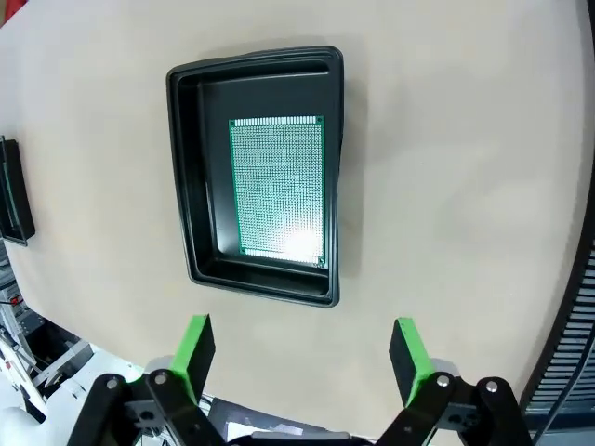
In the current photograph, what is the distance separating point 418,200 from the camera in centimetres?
23.3

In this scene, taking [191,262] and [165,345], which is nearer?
[191,262]

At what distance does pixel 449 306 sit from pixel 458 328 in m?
0.025

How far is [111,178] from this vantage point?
1.087ft

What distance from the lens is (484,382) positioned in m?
0.085

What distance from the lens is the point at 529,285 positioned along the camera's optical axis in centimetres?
22.2

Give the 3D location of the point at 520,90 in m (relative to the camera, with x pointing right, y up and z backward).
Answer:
(0.155, 0.098, -0.178)

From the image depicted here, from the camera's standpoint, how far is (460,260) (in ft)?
0.778

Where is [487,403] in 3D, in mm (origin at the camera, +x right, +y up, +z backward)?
(56, -50, -77)

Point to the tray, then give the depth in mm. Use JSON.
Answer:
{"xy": [196, 186], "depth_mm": 274}

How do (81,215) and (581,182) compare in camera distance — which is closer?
(581,182)

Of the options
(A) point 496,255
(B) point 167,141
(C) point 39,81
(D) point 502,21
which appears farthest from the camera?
(C) point 39,81

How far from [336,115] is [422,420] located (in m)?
0.180

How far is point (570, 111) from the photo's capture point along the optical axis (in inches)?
6.59

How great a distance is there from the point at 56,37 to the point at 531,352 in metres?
0.644

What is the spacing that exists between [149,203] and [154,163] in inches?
1.80

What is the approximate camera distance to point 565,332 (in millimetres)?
200

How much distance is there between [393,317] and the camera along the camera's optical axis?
0.274m
